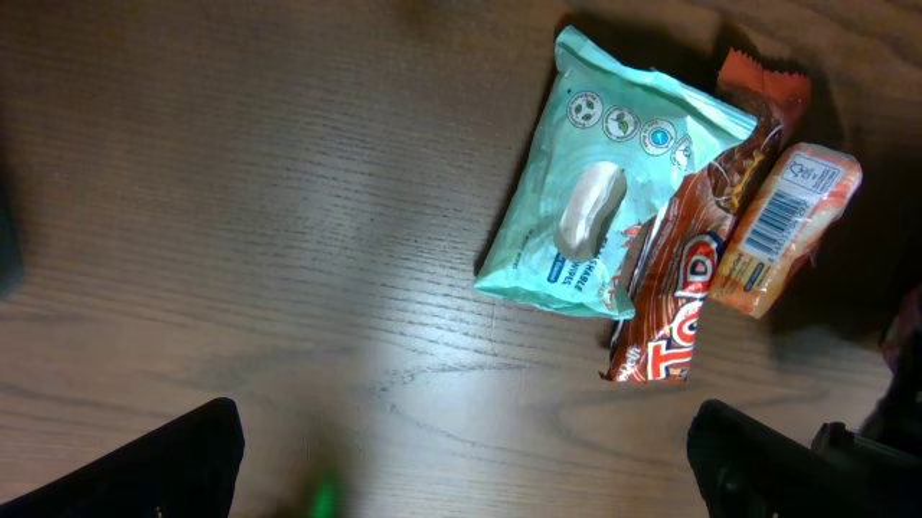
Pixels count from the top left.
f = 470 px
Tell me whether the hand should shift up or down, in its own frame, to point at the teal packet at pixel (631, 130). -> up
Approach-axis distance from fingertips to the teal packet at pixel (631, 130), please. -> about 11.2 centimeters
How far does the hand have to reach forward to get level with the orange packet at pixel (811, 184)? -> about 12.2 centimeters
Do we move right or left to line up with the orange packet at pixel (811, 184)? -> right
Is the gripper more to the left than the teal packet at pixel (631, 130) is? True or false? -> true
